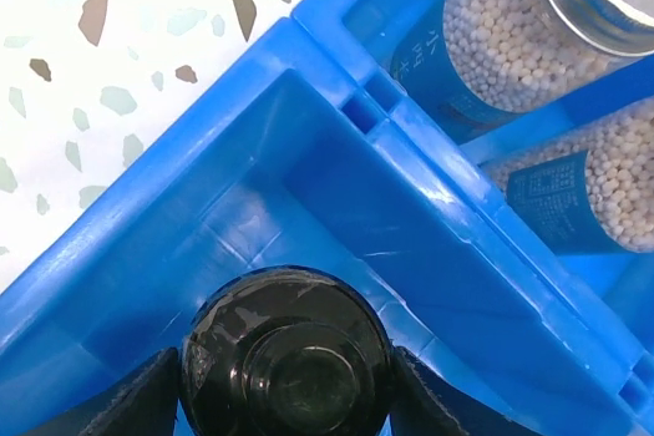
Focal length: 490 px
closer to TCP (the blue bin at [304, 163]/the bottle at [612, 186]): the blue bin
